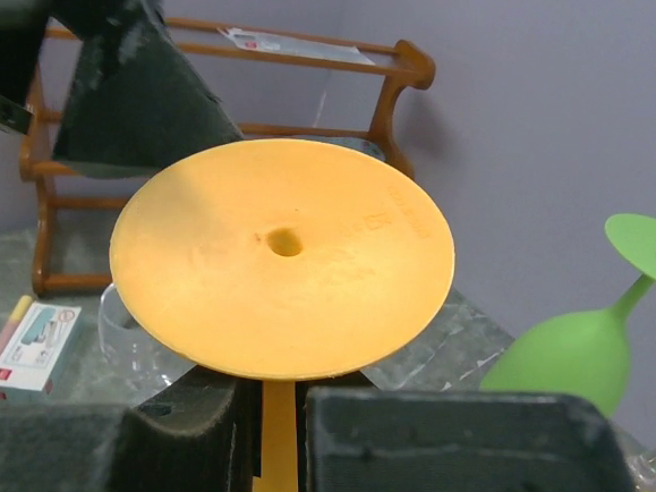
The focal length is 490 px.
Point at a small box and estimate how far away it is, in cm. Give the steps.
Pixel: (23, 378)
Edges: (11, 337), (63, 369)
Size in the image = sqrt((63 - 11)**2 + (369 - 337)**2) = 61 px
Actual size ~ 6.4 cm
Depth = focal length * actual size / size in the image = 490 * 6.4 / 61 = 51.4 cm
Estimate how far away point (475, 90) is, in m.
0.68
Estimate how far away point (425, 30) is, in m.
0.71
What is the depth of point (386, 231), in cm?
11.0
